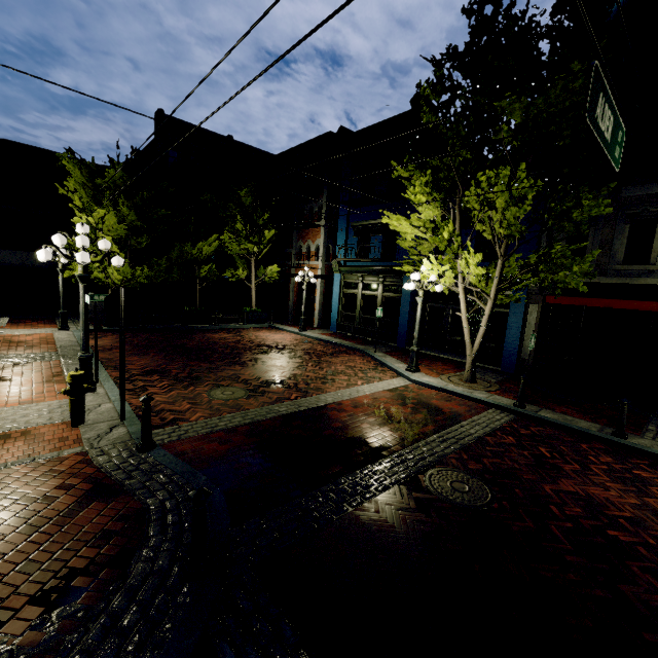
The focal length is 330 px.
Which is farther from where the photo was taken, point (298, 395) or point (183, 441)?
point (298, 395)

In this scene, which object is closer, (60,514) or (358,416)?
(60,514)

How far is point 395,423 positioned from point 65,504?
5759 millimetres

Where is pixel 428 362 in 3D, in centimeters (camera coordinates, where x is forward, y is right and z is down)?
(1341, 404, 136)

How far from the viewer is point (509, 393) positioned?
995 centimetres

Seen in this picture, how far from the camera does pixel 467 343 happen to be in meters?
10.7

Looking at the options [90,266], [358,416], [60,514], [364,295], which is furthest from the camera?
[364,295]

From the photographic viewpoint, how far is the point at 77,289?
2061 cm

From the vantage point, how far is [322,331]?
19.6 meters

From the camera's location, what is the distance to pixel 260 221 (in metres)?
19.3

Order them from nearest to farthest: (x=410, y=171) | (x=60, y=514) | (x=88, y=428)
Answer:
(x=60, y=514) → (x=88, y=428) → (x=410, y=171)

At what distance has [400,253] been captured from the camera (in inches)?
650

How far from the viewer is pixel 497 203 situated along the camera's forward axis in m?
9.02

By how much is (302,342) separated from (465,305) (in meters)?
8.15

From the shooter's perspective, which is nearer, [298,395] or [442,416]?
[442,416]

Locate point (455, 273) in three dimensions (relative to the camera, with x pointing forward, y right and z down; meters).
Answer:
(11.34, 4.37, -1.90)

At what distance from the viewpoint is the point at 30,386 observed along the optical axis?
7594mm

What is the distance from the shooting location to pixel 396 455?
19.4 feet

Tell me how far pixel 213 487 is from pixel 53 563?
172 cm

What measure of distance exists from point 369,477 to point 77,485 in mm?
4029

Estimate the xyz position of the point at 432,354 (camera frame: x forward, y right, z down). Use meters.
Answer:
(15.12, 4.75, 1.16)

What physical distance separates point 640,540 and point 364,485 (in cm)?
357

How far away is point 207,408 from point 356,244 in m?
13.8
